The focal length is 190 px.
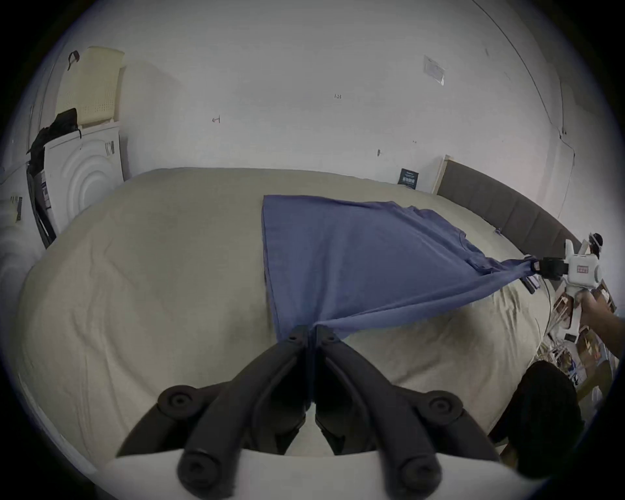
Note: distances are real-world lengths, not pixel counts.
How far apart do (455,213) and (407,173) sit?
50.7cm

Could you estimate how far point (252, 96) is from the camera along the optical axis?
701 millimetres

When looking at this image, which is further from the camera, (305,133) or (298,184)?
(305,133)

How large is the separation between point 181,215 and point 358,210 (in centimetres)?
44.1

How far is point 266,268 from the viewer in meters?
0.257

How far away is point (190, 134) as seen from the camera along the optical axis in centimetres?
72.8

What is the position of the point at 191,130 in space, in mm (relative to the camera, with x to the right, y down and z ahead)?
(-655, -651, 717)

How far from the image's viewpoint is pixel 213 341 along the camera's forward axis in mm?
158

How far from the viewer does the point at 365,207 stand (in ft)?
1.613

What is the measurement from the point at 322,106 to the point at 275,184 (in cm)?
59.9

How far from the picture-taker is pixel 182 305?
0.601 ft

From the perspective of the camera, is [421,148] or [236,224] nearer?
[236,224]

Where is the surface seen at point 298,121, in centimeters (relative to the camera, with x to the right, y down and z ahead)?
(-7.8, -69.6, 84.0)

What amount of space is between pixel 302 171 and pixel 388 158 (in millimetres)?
601

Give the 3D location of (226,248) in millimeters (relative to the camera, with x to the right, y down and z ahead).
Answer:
(-144, -4, 286)

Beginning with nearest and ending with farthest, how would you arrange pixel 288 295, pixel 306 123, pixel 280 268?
pixel 288 295 < pixel 280 268 < pixel 306 123

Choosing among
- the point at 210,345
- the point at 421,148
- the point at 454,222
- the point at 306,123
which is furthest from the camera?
the point at 421,148

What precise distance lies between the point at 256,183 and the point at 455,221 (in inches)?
34.18

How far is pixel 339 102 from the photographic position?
0.807 meters

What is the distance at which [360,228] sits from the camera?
1.256 feet

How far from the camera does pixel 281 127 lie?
33.09 inches

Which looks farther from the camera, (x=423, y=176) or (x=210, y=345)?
(x=423, y=176)

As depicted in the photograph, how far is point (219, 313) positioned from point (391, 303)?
0.705ft
